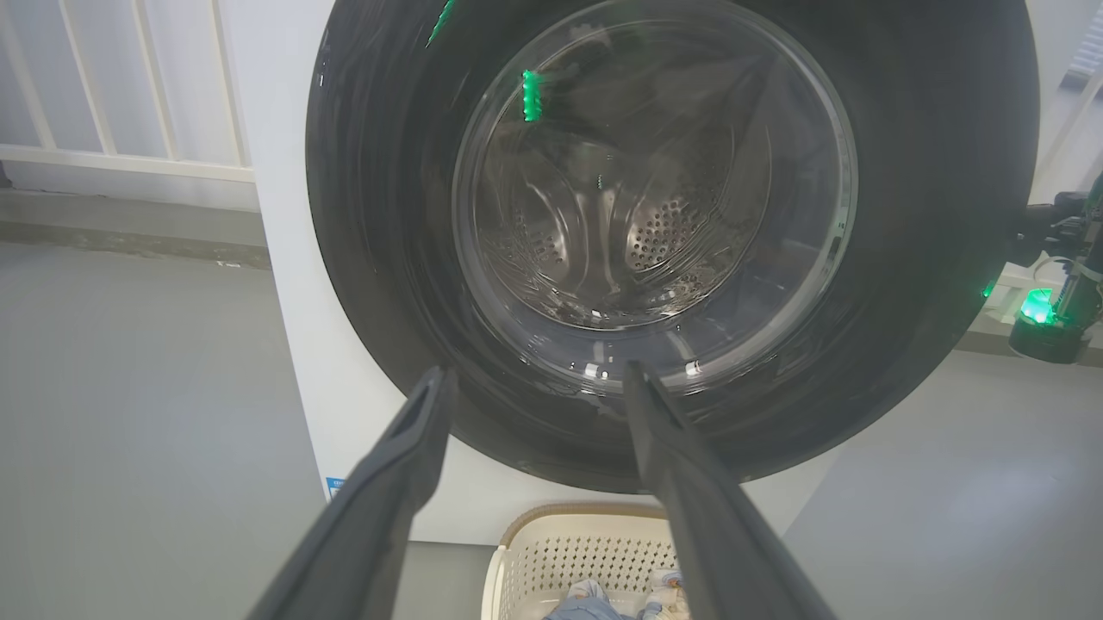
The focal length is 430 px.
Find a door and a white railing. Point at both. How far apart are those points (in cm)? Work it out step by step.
Door: at (388, 216), depth ≈ 30.8 cm
White railing: at (127, 162), depth ≈ 105.5 cm
Gap in the image plane ≈ 102.3 cm
Depth gap = 105.5 − 30.8 = 74.7 cm
Distance = √(gap in the image plane² + depth gap²) = √(102.3² + 74.7²) = 126.7 cm
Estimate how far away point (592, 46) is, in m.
0.285
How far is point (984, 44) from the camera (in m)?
0.229
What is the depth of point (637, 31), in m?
0.279
